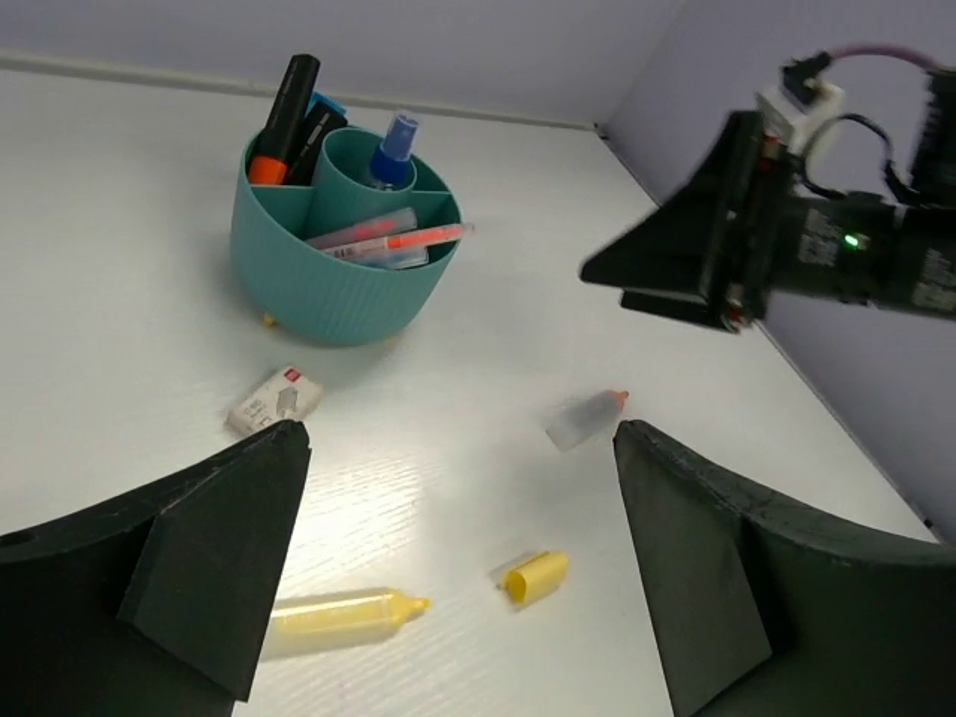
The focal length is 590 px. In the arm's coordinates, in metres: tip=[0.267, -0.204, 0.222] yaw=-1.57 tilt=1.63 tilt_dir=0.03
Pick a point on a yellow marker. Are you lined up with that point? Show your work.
Yellow marker: pixel (333, 620)
Where the gripper would land, going straight down: (294, 660)
Offset right in the picture ≈ 0.014 m
Offset up in the picture ≈ 0.018 m
Picture right, in the arm's axes = (cos(yaw), sin(yaw)) = (cos(-1.57), sin(-1.57)) = (0.001, -1.000)
Picture up, in the arm's axes = (-sin(yaw), cos(yaw)) = (1.000, 0.001)
Move = offset right × picture right + offset up × picture up = 0.014 × (0.001, -1.000) + 0.018 × (1.000, 0.001) = (0.018, -0.014) m
Target = tip + move = (0.267, -0.204) + (0.018, -0.014) = (0.285, -0.218) m
Distance to move = √(0.018² + (-0.014)²) = 0.023 m
Lined up (within 0.02 m)? 0.023 ≥ 0.02, so no
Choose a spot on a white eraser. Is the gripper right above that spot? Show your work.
White eraser: pixel (290, 396)
Where the gripper would land, going straight down: (294, 660)
Offset right in the picture ≈ -0.037 m
Offset up in the picture ≈ 0.143 m
Picture right, in the arm's axes = (cos(yaw), sin(yaw)) = (cos(-1.57), sin(-1.57)) = (0.001, -1.000)
Picture up, in the arm's axes = (-sin(yaw), cos(yaw)) = (1.000, 0.001)
Move = offset right × picture right + offset up × picture up = -0.037 × (0.001, -1.000) + 0.143 × (1.000, 0.001) = (0.143, 0.037) m
Target = tip + move = (0.267, -0.204) + (0.143, 0.037) = (0.410, -0.167) m
Distance to move = √(0.143² + 0.037²) = 0.148 m
Lined up (within 0.02 m)? 0.148 ≥ 0.02, so no
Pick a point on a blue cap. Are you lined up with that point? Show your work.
Blue cap: pixel (390, 163)
Where the gripper would land, going straight down: (294, 660)
Offset right in the picture ≈ -0.021 m (measured in the arm's xy plane; from this camera angle, the point appears right of the landing spot)
Offset up in the picture ≈ 0.249 m
Picture right, in the arm's axes = (cos(yaw), sin(yaw)) = (cos(-1.57), sin(-1.57)) = (0.001, -1.000)
Picture up, in the arm's axes = (-sin(yaw), cos(yaw)) = (1.000, 0.001)
Move = offset right × picture right + offset up × picture up = -0.021 × (0.001, -1.000) + 0.249 × (1.000, 0.001) = (0.249, 0.021) m
Target = tip + move = (0.267, -0.204) + (0.249, 0.021) = (0.516, -0.183) m
Distance to move = √(0.249² + 0.021²) = 0.250 m
Lined up (within 0.02 m)? 0.250 ≥ 0.02, so no
